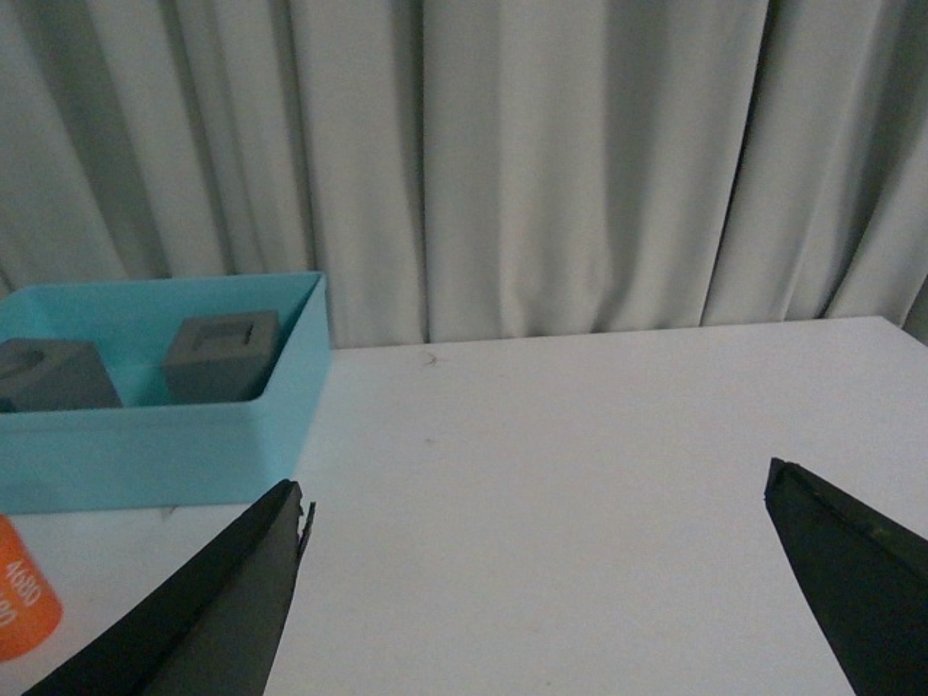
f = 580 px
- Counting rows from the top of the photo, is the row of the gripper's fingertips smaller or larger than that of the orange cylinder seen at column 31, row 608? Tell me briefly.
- The row number is smaller for the gripper's fingertips.
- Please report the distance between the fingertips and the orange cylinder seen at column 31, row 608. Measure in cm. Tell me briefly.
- Close to 39.5 cm.
